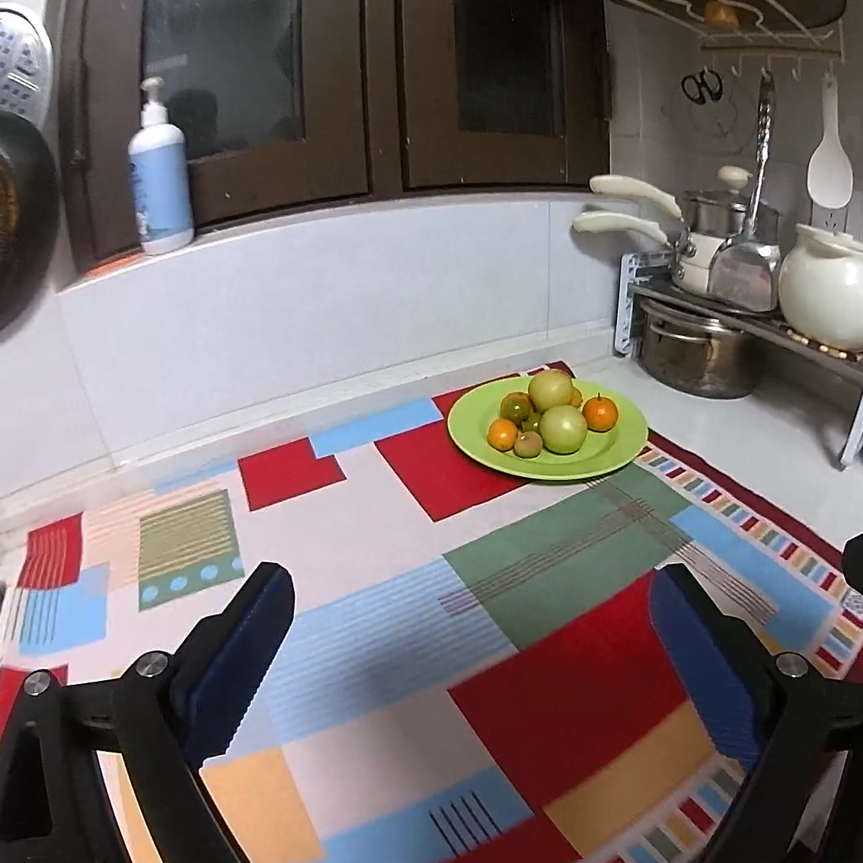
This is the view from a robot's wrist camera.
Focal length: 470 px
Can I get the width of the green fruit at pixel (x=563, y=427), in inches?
1.8 inches
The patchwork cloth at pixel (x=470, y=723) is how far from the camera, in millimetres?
245 millimetres
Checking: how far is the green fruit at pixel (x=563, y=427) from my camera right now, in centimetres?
45.9 centimetres
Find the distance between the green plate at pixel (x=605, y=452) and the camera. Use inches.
18.4 inches
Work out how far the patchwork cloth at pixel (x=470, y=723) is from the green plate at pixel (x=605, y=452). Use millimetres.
306 millimetres
